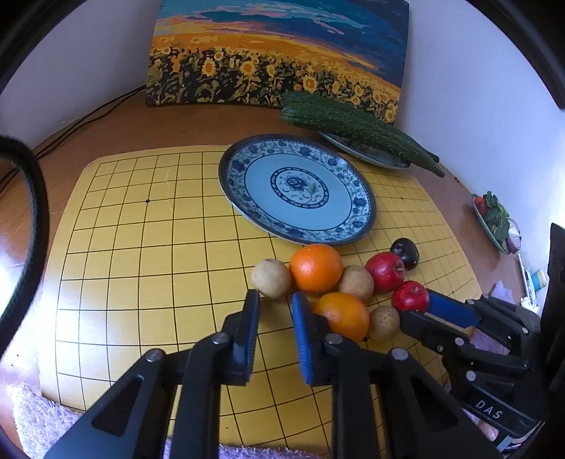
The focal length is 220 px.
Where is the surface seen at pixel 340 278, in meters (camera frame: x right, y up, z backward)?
(0.043, -0.024, -0.131)

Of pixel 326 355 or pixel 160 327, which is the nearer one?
pixel 326 355

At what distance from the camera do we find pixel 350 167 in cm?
21.7

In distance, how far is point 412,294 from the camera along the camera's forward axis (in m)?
0.124

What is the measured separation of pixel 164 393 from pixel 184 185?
157 millimetres

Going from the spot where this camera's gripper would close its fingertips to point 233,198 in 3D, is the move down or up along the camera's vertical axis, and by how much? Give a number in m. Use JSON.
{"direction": "up", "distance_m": 0.065}

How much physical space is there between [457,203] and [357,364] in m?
0.434

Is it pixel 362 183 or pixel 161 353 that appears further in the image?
pixel 362 183

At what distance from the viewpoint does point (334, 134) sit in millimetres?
236

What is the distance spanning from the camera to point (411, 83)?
34.4 centimetres

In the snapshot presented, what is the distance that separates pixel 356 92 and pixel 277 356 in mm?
437

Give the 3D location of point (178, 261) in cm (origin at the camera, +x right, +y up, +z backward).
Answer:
(-6.2, -1.4, -13.2)

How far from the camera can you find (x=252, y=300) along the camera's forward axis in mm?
107

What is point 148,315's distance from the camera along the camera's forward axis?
10.8 centimetres

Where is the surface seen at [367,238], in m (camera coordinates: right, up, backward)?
(0.085, 0.001, -0.181)

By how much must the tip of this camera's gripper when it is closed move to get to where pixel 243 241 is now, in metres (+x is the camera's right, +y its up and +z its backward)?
(-0.020, 0.034, -0.021)

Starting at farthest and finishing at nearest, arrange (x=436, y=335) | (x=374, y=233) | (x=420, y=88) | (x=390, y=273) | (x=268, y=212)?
1. (x=420, y=88)
2. (x=374, y=233)
3. (x=268, y=212)
4. (x=390, y=273)
5. (x=436, y=335)

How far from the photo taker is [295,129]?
0.281m

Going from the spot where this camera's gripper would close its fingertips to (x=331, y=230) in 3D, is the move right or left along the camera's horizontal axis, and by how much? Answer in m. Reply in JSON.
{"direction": "right", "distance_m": 0.048}

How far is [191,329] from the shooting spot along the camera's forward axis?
0.362 ft

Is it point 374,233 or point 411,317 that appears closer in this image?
point 411,317

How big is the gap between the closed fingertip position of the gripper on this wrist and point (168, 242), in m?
0.079

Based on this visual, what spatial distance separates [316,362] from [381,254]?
101 mm

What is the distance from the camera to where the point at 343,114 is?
0.719ft

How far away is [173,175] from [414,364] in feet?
0.692

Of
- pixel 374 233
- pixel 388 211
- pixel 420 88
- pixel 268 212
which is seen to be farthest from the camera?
pixel 420 88

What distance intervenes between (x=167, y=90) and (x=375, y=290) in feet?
1.248
